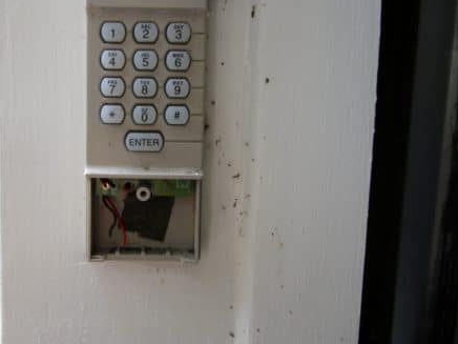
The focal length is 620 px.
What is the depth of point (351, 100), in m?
0.273
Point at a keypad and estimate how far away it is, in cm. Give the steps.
Pixel: (145, 82)
Edge pixels: (145, 152), (146, 20)
Span in the image = sqrt((146 - 145)^2 + (152 - 20)^2) = 132 px
Real span ≈ 5.6 cm
Distance = focal length * real span / span in the image = 620 * 5.6 / 132 = 26.3 cm
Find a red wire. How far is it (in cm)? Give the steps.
Pixel: (119, 218)
Edge pixels: (108, 197), (125, 244)
Span in the image = sqrt((125 - 108)^2 + (244 - 197)^2) = 50 px
Real span ≈ 2.2 cm
Distance = focal length * real span / span in the image = 620 * 2.2 / 50 = 27.3 cm
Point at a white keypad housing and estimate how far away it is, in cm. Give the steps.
Pixel: (146, 87)
Edge pixels: (144, 165), (148, 9)
Span in the image = sqrt((148 - 144)^2 + (165 - 9)^2) = 156 px
Real span ≈ 6.6 cm
Distance = focal length * real span / span in the image = 620 * 6.6 / 156 = 26.2 cm
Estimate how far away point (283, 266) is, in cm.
27.7
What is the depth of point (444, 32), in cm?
25.7
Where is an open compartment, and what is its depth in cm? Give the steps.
Pixel: (143, 218)
Edge pixels: (88, 217), (199, 220)
Span in the image = sqrt((199 - 88)^2 + (220 - 217)^2) = 111 px
Real span ≈ 4.9 cm
Distance = focal length * real span / span in the image = 620 * 4.9 / 111 = 27.4 cm
